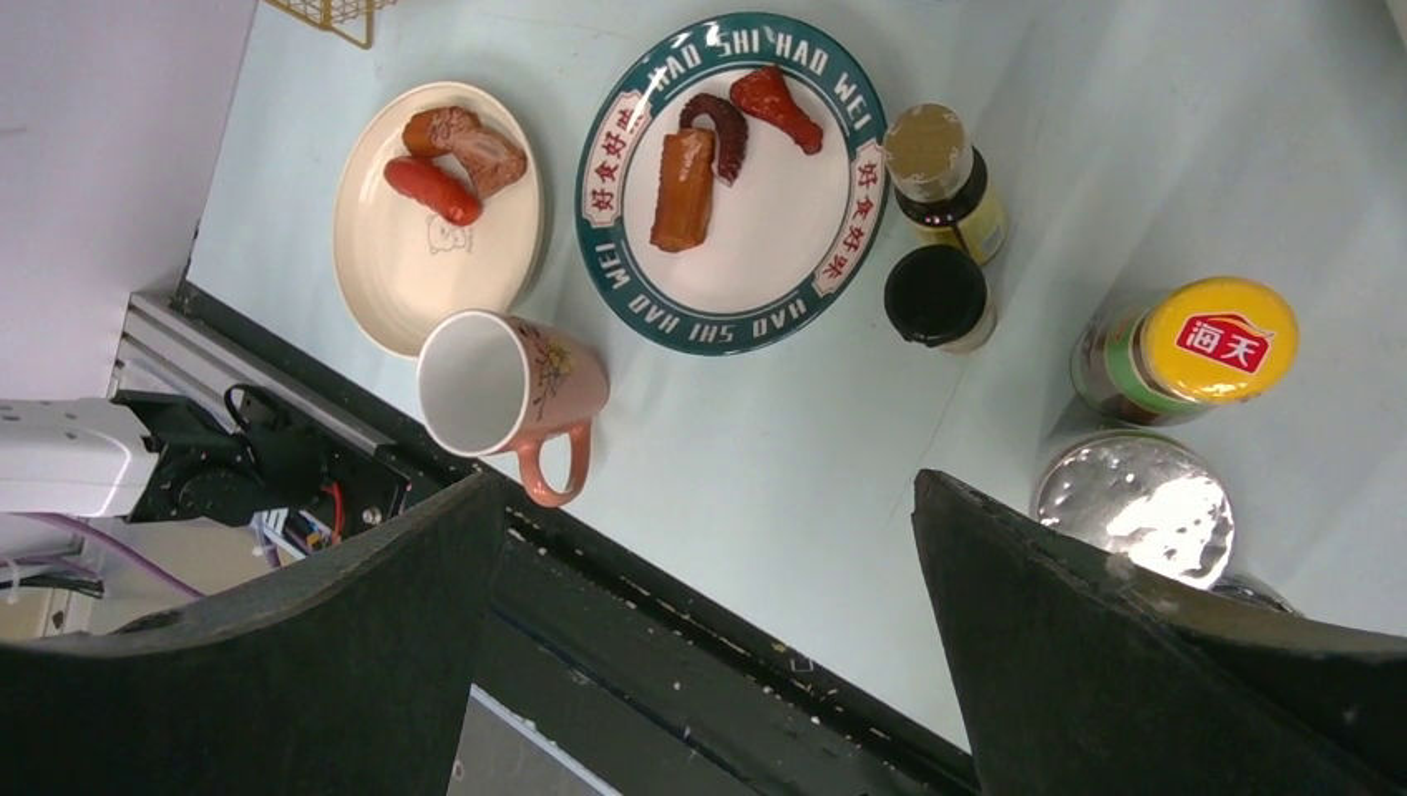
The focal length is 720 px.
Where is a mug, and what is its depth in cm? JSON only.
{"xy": [485, 357], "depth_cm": 42.0}
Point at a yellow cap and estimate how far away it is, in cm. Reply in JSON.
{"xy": [1223, 330], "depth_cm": 17.9}
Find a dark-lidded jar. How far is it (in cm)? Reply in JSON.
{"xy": [944, 194], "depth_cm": 26.3}
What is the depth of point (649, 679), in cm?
46.2
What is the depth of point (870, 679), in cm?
40.7
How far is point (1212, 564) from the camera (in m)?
0.215
